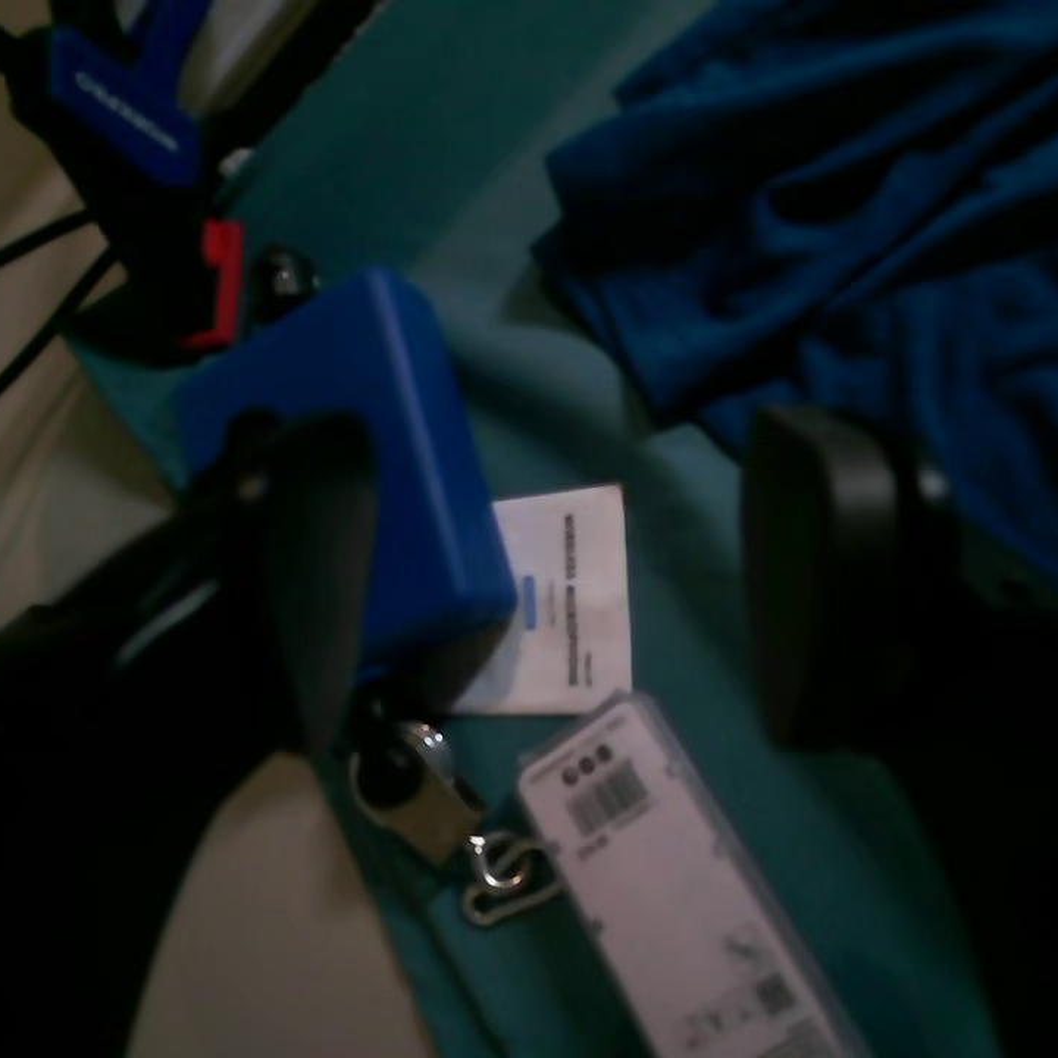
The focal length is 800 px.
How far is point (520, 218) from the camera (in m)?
0.289
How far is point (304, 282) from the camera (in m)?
0.293
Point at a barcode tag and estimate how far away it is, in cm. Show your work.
Pixel: (657, 867)
Opposite edges: (604, 958), (757, 866)
Apparent span = √((757 - 604)² + (958 - 866)²) = 179 px
Physical span ≈ 4.9 cm
Distance = focal length × physical span / apparent span = 800 × 4.9 / 179 = 21.9 cm
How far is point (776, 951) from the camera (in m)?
0.199
